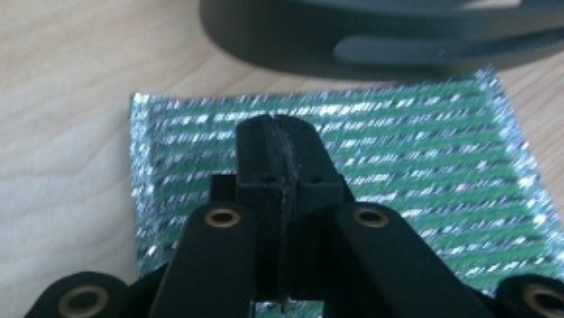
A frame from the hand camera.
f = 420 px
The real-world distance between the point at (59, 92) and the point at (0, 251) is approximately six centimetres.
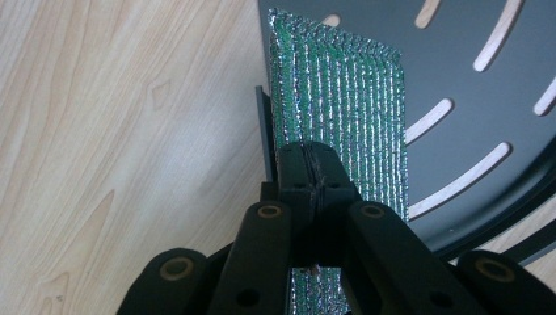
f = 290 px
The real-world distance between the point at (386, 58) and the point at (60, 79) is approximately twenty-one centimetres.
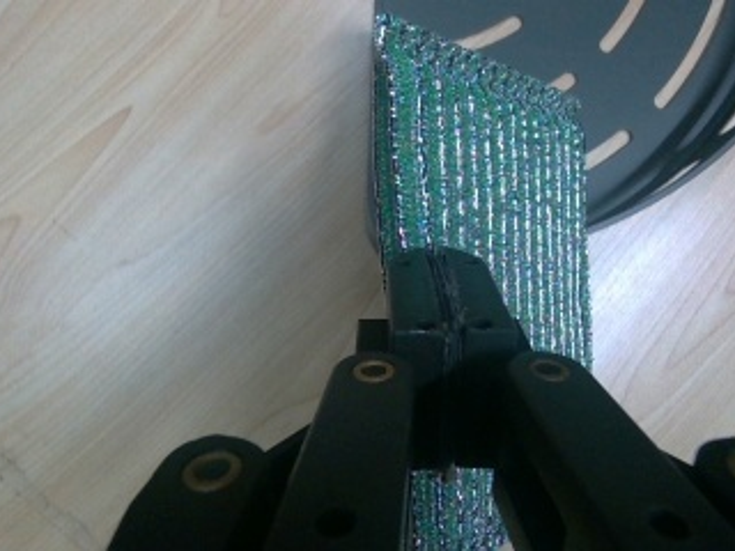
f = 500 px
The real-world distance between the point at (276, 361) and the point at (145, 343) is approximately six centimetres.
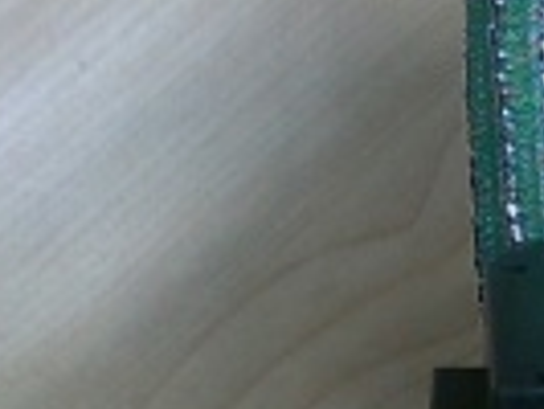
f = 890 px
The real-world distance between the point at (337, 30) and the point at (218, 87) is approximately three centimetres.
